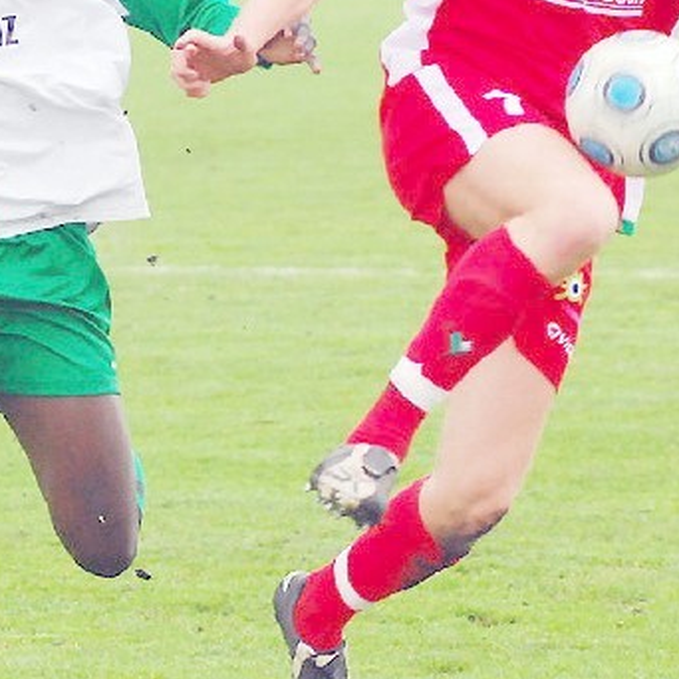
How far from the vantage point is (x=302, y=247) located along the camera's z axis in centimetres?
1306

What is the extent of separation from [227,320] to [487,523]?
6001 mm

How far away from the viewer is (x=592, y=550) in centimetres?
752

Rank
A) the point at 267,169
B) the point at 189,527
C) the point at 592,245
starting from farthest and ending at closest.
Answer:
the point at 267,169 → the point at 189,527 → the point at 592,245

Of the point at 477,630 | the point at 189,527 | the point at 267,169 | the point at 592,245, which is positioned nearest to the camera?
the point at 592,245

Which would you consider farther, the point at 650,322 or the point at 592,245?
the point at 650,322

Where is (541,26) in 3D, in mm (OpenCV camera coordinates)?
(420, -651, 5495)

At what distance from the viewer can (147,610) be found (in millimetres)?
7013

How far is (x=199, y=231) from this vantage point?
13687mm

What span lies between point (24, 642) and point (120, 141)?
1.67 metres

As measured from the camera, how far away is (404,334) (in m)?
10.8

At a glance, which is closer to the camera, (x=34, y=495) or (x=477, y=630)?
(x=477, y=630)

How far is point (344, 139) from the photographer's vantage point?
1725 cm

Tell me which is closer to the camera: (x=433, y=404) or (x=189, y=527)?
(x=433, y=404)

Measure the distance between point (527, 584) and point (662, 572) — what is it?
0.38 m

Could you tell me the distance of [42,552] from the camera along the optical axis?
7.70 metres

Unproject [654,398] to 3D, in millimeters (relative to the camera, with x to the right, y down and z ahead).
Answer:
(1143, 213, 9607)

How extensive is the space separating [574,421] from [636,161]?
4152 millimetres

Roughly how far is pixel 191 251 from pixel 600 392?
376 centimetres

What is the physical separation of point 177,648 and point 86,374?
131 centimetres

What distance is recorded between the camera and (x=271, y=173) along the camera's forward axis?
15708 millimetres

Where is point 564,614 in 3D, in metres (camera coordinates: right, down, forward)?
(0.58, 0.71, 6.83)

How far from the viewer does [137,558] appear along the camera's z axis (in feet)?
24.7
